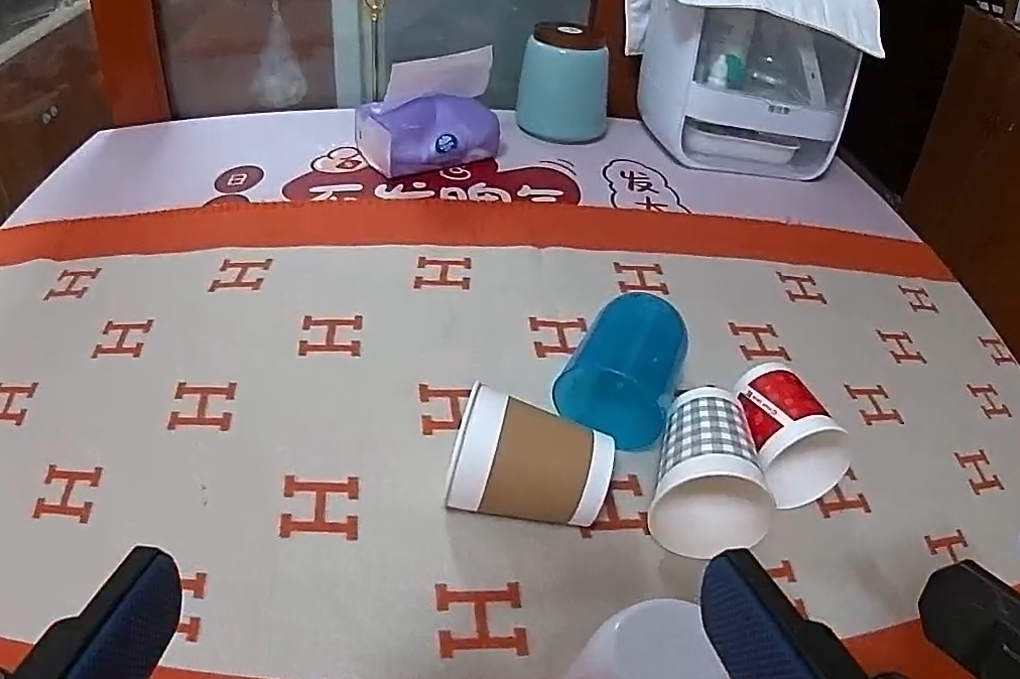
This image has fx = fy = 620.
### What's the depth of the blue plastic cup at [618, 384] in this frame? Tell me briefly.
The blue plastic cup at [618, 384] sits 13.8 inches from the camera.

### What's the depth of the red-and-white cup at [780, 420] in this frame? Tell me briefly.
The red-and-white cup at [780, 420] sits 12.8 inches from the camera.

### What's the depth of the brown paper cup at [523, 461] in this frame? Tell me briefly.
The brown paper cup at [523, 461] sits 12.2 inches from the camera.

### What's the depth of the white appliance in this frame? Tell me briefly.
The white appliance sits 22.0 inches from the camera.

